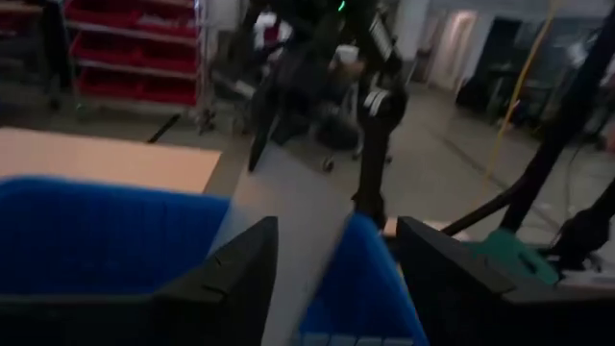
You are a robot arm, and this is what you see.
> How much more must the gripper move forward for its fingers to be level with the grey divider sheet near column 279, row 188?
approx. 20.5 centimeters
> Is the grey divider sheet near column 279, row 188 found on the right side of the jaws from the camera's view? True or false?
false
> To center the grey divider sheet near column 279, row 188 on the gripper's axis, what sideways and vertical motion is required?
left by 4.3 centimeters; down by 6.9 centimeters
